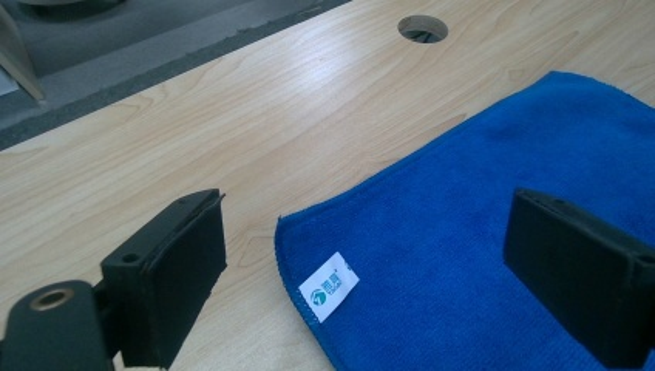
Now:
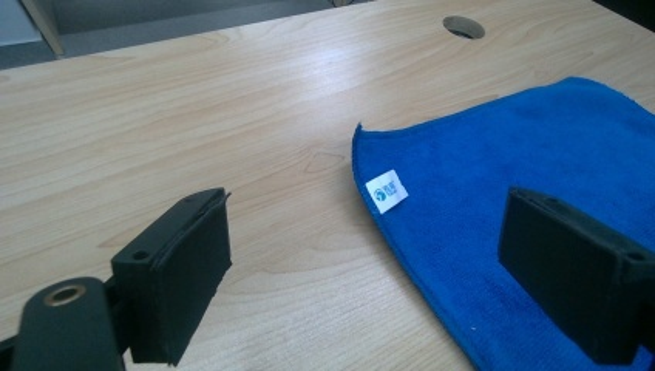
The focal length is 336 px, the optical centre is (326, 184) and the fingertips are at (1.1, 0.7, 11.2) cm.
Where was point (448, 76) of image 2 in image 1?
[406, 99]
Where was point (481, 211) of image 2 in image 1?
[448, 286]
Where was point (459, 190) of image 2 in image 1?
[421, 261]
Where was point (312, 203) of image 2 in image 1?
[247, 309]
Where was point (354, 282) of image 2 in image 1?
out of view
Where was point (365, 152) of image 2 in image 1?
[298, 241]
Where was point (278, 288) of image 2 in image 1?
out of view
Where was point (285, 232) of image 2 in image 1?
[214, 357]
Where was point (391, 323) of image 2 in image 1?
out of view
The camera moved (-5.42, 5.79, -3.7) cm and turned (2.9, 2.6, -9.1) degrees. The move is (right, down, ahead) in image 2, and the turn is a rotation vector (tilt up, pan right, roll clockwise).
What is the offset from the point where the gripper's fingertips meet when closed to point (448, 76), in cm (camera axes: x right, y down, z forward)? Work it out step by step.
In image 1: (406, 99)
Lens distortion: small
Without the rotation = (406, 99) rotated by (-2.9, -2.6, 9.1) degrees = (400, 130)
Shift in y = 130 - 76 = 54 px
Pixels from centre = 130 - 184 = -54 px
Depth = (focal length * move down - pixels from centre * move ahead) / shift = (336 * 5.79 - (-54) * (-3.7)) / 54 = (1945.44 - 199.8) / 54 = 1745.64 / 54 = 32.3 cm
Right of the camera ~ 11.9 cm
Down from the camera ~ -10.5 cm
From the fingertips = (right, down, depth) - fingertips = (11.9, -10.5, 32.3) - (1.1, 0.7, 11.2) = (10.8, -11.2, 21.1) cm
Between the fingers? no
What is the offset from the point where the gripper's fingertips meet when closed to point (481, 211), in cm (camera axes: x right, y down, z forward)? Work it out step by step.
In image 1: (448, 286)
Lens distortion: small
Without the rotation = (448, 286) rotated by (-2.9, -2.6, 9.1) degrees = (414, 320)
Shift in y = 320 - 211 = 109 px
Pixels from centre = 320 - 184 = 136 px
Depth = (focal length * move down - pixels from centre * move ahead) / shift = (336 * 5.79 - 136 * (-3.7)) / 109 = (1945.44 - (-503.2)) / 109 = 2448.64 / 109 = 22.5 cm
Right of the camera = (x - centre x) * depth / focal length = (481 - 326) * 22.5 / 336 = 10.4 cm
Down from the camera = (y - centre y) * depth / focal length = (211 - 184) * 22.5 / 336 = 1.8 cm
From the fingertips = (right, down, depth) - fingertips = (10.4, 1.8, 22.5) - (1.1, 0.7, 11.2) = (9.3, 1.1, 11.3) cm
Between the fingers? no
